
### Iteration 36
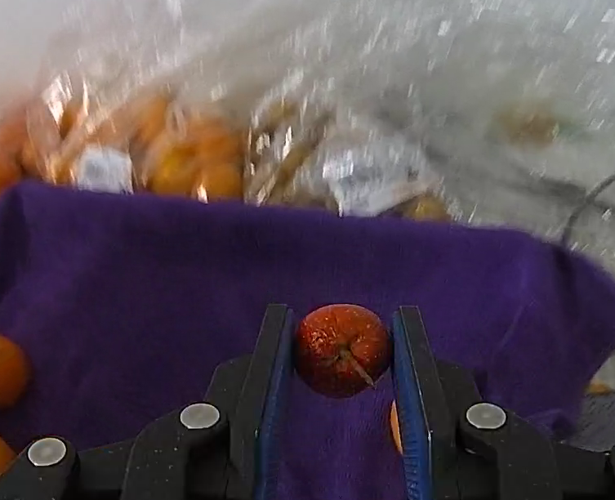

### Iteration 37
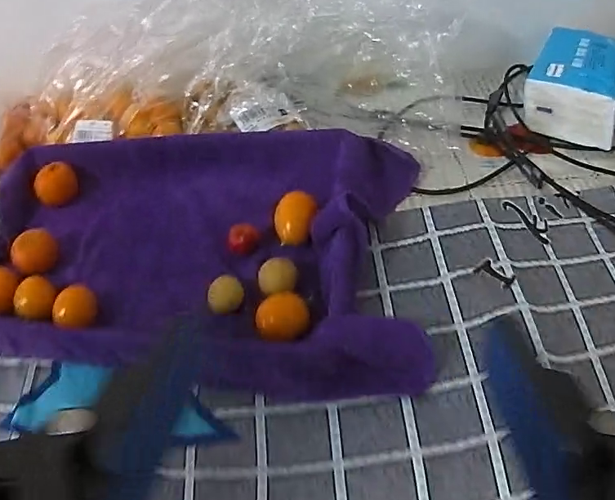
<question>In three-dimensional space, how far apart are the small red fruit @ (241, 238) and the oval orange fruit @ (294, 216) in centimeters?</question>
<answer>4.2</answer>
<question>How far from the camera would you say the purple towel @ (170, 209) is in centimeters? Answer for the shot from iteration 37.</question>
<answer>41.3</answer>
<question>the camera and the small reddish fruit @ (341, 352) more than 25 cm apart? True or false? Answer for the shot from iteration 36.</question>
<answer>false</answer>
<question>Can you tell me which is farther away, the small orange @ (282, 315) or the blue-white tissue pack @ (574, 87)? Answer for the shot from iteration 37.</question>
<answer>blue-white tissue pack</answer>
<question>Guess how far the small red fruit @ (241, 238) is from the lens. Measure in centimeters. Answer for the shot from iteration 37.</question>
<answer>36.0</answer>
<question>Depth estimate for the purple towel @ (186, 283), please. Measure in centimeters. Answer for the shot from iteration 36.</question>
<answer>26.9</answer>
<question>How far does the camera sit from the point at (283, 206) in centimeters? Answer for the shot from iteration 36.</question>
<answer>25.5</answer>
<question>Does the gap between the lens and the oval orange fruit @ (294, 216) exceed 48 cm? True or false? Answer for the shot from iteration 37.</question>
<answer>false</answer>
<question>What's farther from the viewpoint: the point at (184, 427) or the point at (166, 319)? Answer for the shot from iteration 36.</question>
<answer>point at (166, 319)</answer>
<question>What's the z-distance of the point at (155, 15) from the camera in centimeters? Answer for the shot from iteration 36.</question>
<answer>29.7</answer>
